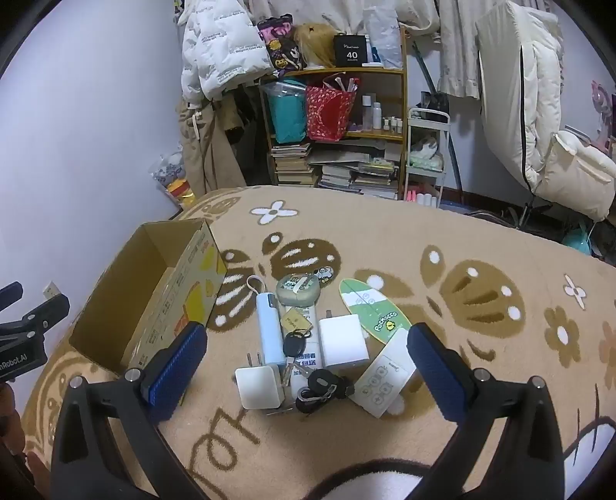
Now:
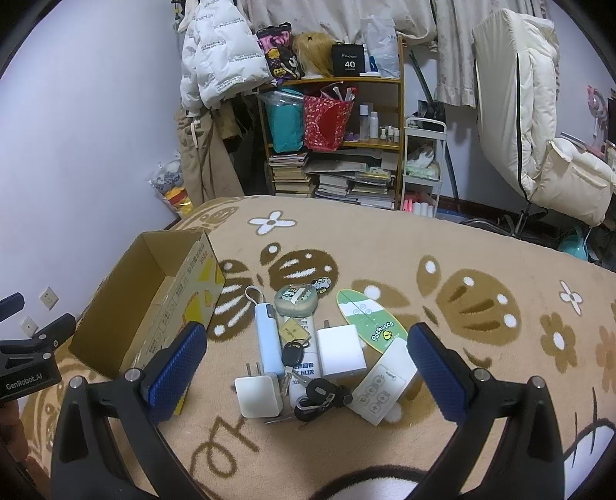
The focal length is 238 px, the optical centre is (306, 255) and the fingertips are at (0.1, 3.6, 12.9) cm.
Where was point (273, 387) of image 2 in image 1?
[274, 378]
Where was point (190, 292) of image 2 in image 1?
[191, 281]
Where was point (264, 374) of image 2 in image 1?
[265, 364]
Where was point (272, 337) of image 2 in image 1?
[273, 327]
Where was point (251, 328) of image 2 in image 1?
[253, 318]
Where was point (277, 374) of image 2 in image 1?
[278, 365]
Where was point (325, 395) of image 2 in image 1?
[326, 387]
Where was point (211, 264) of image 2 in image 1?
[212, 253]
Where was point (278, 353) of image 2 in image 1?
[279, 343]
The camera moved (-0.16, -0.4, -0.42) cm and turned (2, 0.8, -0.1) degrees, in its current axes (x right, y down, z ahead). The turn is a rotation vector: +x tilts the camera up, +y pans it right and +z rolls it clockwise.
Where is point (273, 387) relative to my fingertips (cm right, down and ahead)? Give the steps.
Match in image 1: (274, 378)
Lens distortion: too large to triangulate
Estimated depth: about 22.3 cm
Right of the camera: about -3.5 cm
Down from the camera: about 14.0 cm
Offset = (right, down, depth) - fingertips = (-3.5, 14.0, 22.3) - (0.1, 3.6, 12.9) = (-3.6, 10.4, 9.4) cm
Between the fingers? no
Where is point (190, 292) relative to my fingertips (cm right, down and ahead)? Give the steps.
Match in image 1: (191, 281)
Lens distortion: small
With the camera's turn undone = (191, 281) rotated by (-2, -0.8, 0.1) degrees = (186, 289)
Shift in x = 186 - 190 = -4 px, too small to triangulate
Estimated depth: about 28.6 cm
Right of the camera: about -15.4 cm
Down from the camera: about 4.8 cm
Offset = (right, down, depth) - fingertips = (-15.4, 4.8, 28.6) - (0.1, 3.6, 12.9) = (-15.5, 1.2, 15.7) cm
Between the fingers? no
